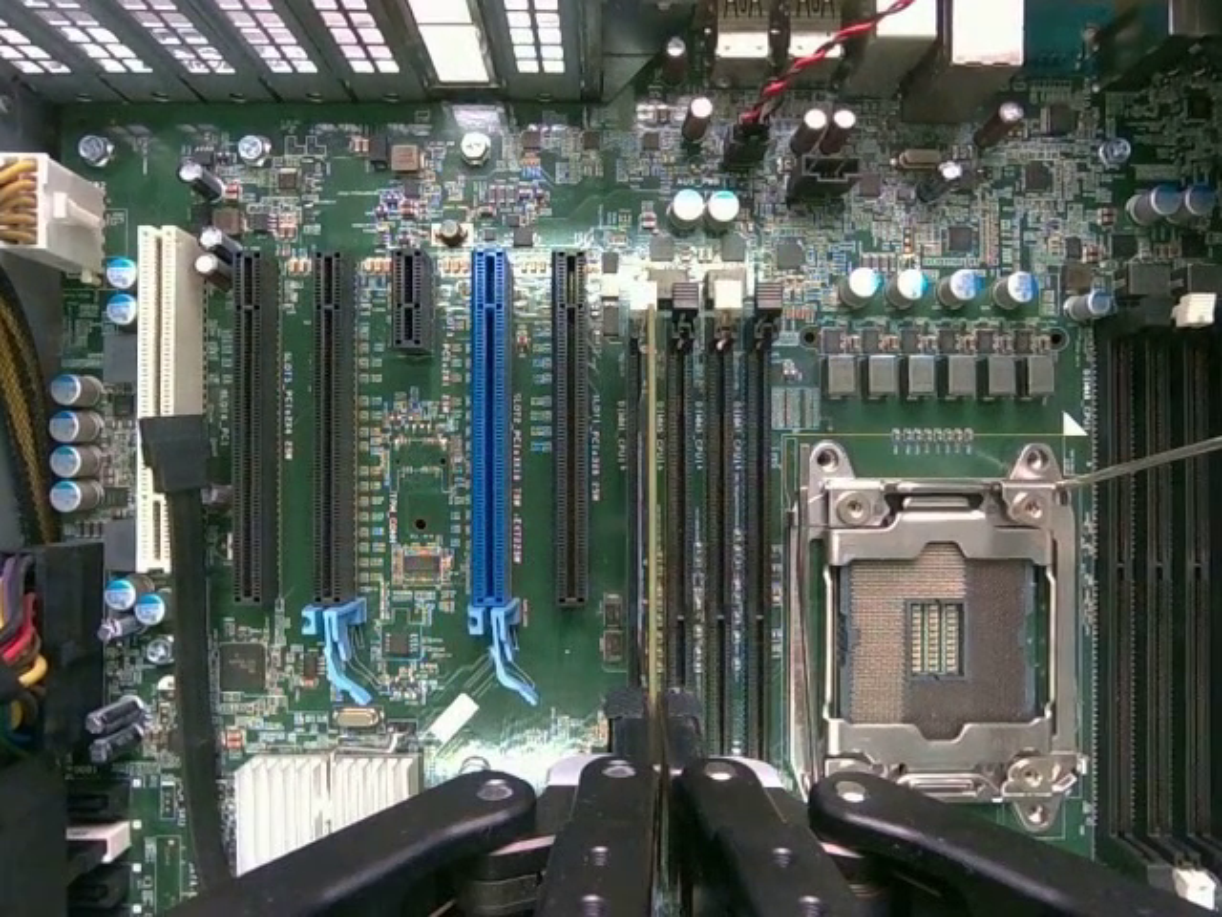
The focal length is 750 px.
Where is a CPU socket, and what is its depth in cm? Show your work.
Location: (944, 640)
Edges: (810, 640), (1077, 631)
Span in the image = sqrt((1077 - 810)**2 + (640 - 631)**2) = 267 px
True span ~ 7.2 cm
Depth = focal length * true span / span in the image = 750 * 7.2 / 267 = 20.2 cm
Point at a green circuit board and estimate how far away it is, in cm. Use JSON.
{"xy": [575, 180], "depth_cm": 20.0}
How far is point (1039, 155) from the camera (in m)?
0.201
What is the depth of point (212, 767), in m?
0.195
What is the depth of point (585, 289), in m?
0.195
